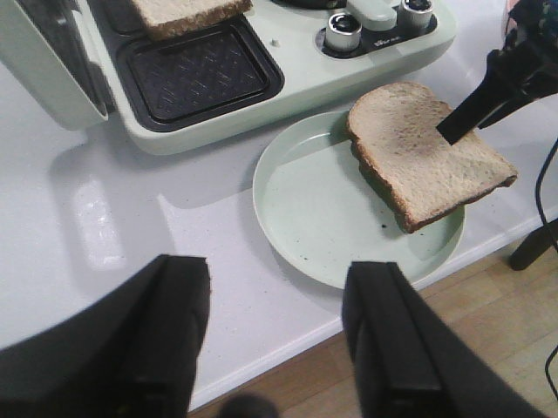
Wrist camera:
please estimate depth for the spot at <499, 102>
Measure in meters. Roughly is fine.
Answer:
It's 0.32 m away.
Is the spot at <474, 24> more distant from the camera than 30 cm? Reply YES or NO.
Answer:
YES.
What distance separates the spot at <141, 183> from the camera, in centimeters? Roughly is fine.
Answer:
That's 40 cm.
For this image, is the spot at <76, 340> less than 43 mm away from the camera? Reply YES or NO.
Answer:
NO.
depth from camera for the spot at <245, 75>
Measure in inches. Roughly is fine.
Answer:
Roughly 16 in.
